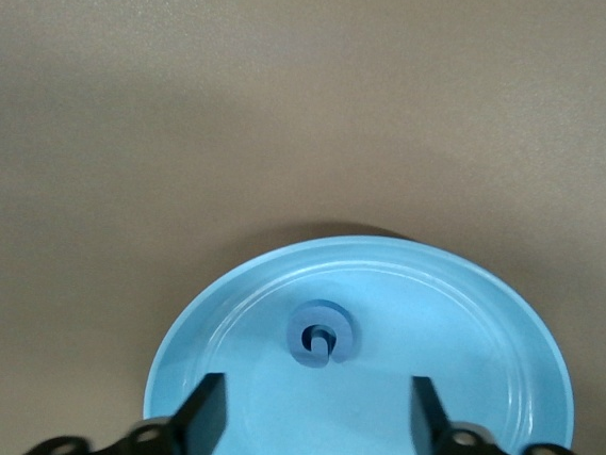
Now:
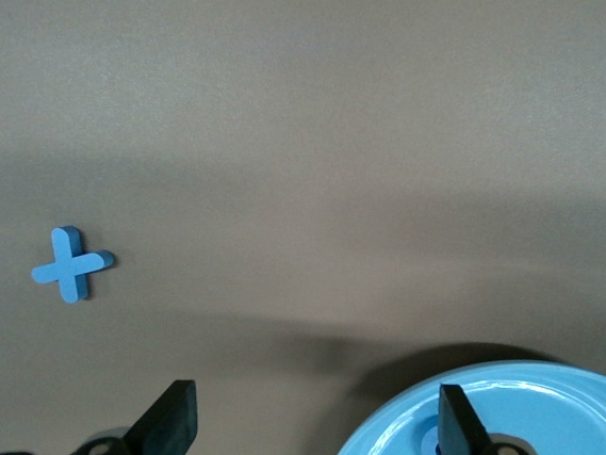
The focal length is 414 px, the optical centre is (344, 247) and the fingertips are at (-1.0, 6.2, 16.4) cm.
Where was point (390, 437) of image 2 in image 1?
[253, 304]
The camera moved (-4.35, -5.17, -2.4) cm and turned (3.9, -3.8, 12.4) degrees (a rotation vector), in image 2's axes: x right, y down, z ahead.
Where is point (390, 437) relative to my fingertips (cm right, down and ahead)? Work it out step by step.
Same point in image 1: (253, 304)
Lens distortion: small
Without the rotation = (253, 304) rotated by (-3.9, 3.8, -12.4) degrees = (298, 347)
Shift in x = 298 − 390 = -92 px
Pixels from centre = 298 − 344 = -46 px
Depth = (focal length × move right − pixels from centre × move ahead) ÷ shift = (414 × (-4.35) − (-46) × (-2.4)) ÷ (-92) = (-1800.9 − 110.4) ÷ (-92) = -1911.3 ÷ (-92) = 20.8 cm
Right of the camera = (x − centre x) × depth ÷ focal length = (390 − 344) × 20.8 ÷ 414 = 2.3 cm
Down from the camera = (y − centre y) × depth ÷ focal length = (437 − 247) × 20.8 ÷ 414 = 9.5 cm
From the fingertips = (right, down, depth) − fingertips = (2.3, 9.5, 20.8) − (-1.0, 6.2, 16.4) = (3.3, 3.3, 4.4) cm
Between the fingers? no
